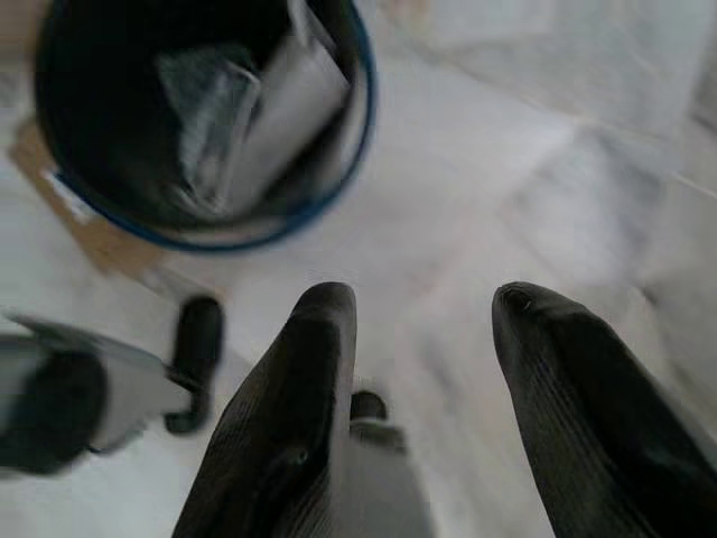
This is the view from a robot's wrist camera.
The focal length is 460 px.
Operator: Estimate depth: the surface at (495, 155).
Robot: ~67.2 cm.
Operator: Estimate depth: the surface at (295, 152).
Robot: ~47.5 cm.
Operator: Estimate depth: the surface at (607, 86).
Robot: ~67.7 cm.
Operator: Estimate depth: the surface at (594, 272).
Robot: ~67.9 cm.
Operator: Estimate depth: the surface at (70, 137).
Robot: ~40.1 cm.
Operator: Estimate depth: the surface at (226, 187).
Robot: ~47.3 cm.
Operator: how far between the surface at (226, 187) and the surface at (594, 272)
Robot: ~54.7 cm.
